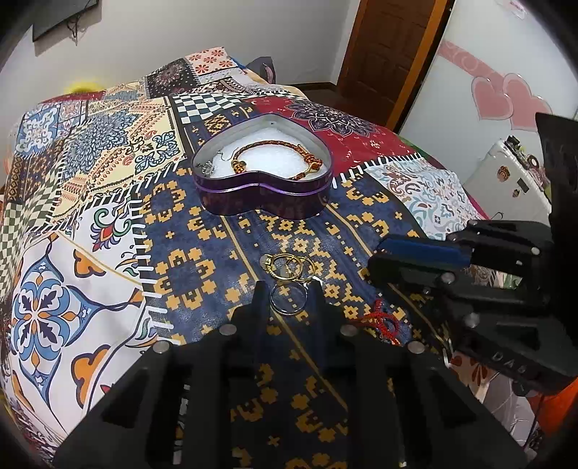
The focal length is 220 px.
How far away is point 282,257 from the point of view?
139mm

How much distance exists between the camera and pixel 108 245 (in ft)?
0.426

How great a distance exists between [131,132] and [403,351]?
1.019 feet

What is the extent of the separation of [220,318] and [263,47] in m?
1.723

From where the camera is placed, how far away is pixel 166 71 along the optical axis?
448 millimetres

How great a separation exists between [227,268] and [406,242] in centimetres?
11.0

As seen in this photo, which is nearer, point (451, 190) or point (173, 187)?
point (173, 187)

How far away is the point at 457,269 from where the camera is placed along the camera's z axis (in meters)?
0.089

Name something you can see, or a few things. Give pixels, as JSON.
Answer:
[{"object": "braided brown-and-gold bracelet", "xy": [274, 158]}, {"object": "thin plain gold band ring", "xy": [289, 301]}]

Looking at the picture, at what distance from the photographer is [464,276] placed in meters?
0.083

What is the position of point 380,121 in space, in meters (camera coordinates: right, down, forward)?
(0.772, -0.946, 1.608)

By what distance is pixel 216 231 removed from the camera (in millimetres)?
147

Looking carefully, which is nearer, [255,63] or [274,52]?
[255,63]

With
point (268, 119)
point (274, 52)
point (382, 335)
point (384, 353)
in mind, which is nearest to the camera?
point (384, 353)

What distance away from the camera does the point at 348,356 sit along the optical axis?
0.068 m

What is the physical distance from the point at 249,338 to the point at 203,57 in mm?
745

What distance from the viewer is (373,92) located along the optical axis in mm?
1516

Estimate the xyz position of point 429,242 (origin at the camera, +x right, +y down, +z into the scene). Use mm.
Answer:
(82, 6, 112)
